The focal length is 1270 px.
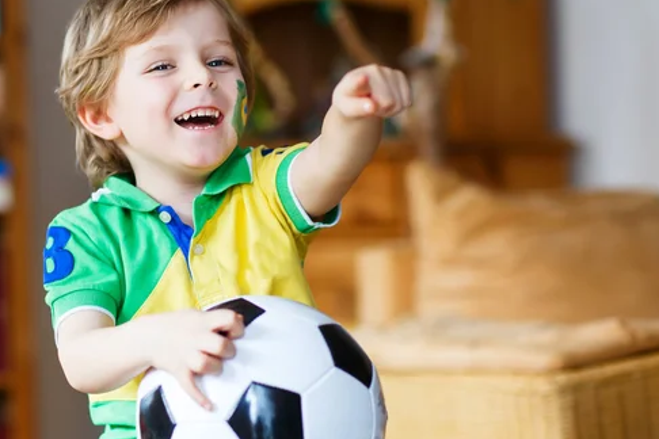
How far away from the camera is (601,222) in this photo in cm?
249

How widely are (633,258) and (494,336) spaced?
783mm

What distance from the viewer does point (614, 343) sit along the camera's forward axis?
169 centimetres

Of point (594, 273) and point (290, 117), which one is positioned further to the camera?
point (290, 117)

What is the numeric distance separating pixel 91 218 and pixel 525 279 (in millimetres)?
1312

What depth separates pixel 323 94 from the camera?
4.07m

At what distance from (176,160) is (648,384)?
0.82 meters

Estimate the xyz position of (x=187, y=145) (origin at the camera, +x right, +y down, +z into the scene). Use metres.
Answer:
(-0.14, -0.07, 1.22)

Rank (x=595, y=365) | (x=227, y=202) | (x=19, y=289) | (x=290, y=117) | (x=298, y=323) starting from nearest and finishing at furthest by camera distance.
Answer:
(x=298, y=323) → (x=227, y=202) → (x=595, y=365) → (x=19, y=289) → (x=290, y=117)

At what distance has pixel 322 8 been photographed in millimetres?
3775

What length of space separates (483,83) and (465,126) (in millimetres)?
144

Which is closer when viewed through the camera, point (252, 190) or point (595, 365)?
point (252, 190)

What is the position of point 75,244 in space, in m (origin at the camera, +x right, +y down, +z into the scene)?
(-0.25, 0.02, 1.22)

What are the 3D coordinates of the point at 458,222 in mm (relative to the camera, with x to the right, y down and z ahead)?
(256, 7, 2506)

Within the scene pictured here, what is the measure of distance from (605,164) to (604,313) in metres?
1.34

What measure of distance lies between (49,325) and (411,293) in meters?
1.57

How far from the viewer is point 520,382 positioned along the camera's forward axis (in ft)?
5.33

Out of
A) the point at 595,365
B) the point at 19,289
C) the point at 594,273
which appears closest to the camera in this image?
the point at 595,365

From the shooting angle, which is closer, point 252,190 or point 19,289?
point 252,190

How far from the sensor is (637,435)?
1.71 m

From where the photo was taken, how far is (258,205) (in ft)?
4.21

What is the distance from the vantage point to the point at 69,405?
3.83 meters

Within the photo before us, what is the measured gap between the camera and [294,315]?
3.59ft
